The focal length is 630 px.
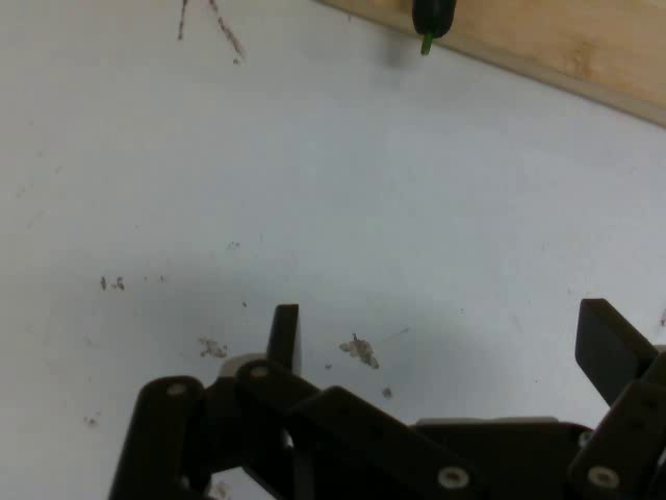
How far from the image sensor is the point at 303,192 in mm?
315

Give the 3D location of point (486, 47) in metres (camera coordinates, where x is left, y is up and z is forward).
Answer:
(-0.075, 0.099, 0.309)

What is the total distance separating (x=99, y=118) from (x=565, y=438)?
29.8 cm

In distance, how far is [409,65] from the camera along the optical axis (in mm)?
318

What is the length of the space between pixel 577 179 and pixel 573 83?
0.05 metres

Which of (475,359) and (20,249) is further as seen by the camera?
(20,249)

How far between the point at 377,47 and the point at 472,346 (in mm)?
157

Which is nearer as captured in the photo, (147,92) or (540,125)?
(540,125)

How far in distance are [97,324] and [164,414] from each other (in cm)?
21.8

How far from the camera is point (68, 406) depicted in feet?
1.03

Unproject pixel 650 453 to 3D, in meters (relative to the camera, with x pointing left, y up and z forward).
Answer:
(-0.049, -0.032, 0.098)

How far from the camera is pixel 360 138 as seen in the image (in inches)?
12.42

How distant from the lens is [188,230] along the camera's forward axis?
1.051ft

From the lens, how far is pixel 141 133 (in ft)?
1.09

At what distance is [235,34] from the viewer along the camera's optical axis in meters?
0.33

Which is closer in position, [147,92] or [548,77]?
[548,77]

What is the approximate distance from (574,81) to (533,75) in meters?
0.02

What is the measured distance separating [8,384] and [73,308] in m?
0.05

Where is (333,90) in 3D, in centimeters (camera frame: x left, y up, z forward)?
(0.0, 8.1, 32.1)

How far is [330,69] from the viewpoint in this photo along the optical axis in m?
0.32

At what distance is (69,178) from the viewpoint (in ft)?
1.10
